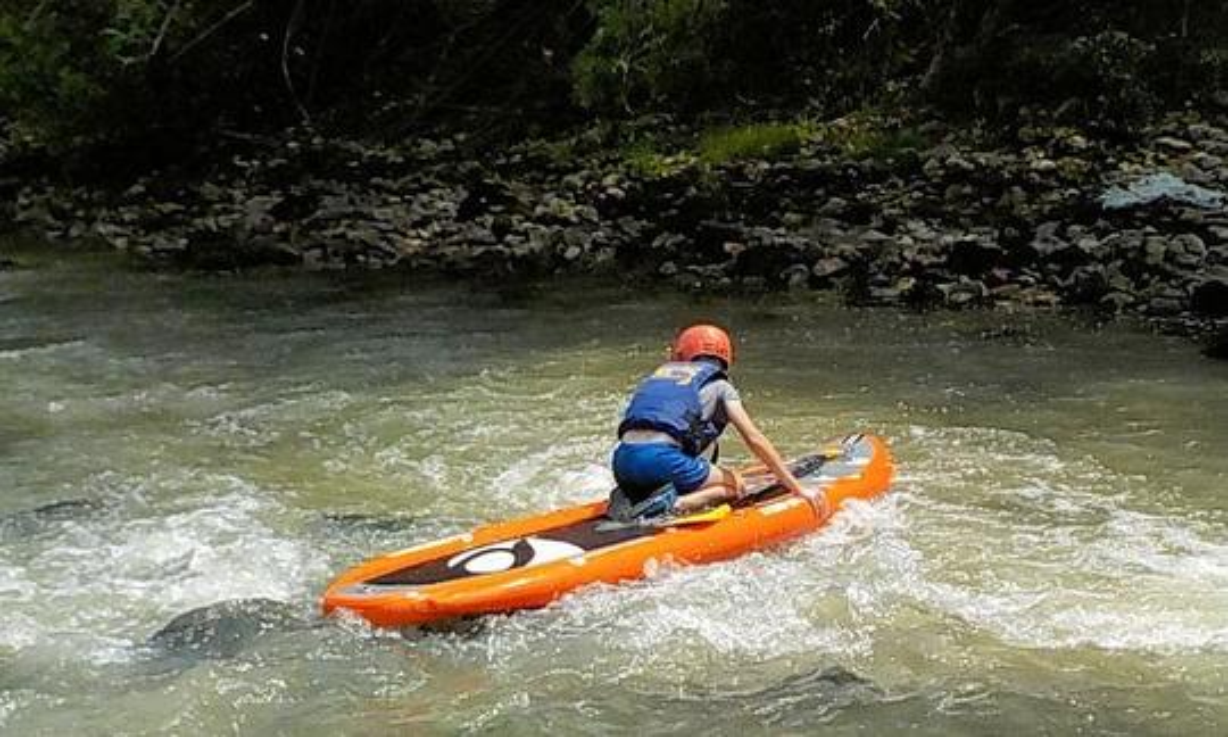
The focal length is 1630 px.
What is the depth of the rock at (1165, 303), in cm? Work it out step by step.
Edges: (1147, 302), (1189, 302)
Real size ≈ 29.7 cm
Size in the image = 1189 - 1147 = 42 px
Distance = focal length × real size / size in the image = 1630 × 29.7 / 42 = 1152.6 cm
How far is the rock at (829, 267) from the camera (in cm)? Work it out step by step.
Edges: (812, 270), (846, 263)
Real size ≈ 28.5 cm
Size in the image = √((846 - 812)² + (270 - 263)²) = 35 px
Distance = focal length × real size / size in the image = 1630 × 28.5 / 35 = 1327.3 cm
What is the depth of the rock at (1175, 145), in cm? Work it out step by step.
Edges: (1153, 139), (1193, 148)
Real size ≈ 36.7 cm
Size in the image = √((1193 - 1153)² + (148 - 139)²) = 41 px
Distance = focal length × real size / size in the image = 1630 × 36.7 / 41 = 1459.0 cm
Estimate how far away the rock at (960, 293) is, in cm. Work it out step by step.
Edges: (943, 302), (988, 290)
Real size ≈ 36.3 cm
Size in the image = √((988 - 943)² + (302 - 290)²) = 47 px
Distance = focal length × real size / size in the image = 1630 × 36.3 / 47 = 1258.9 cm
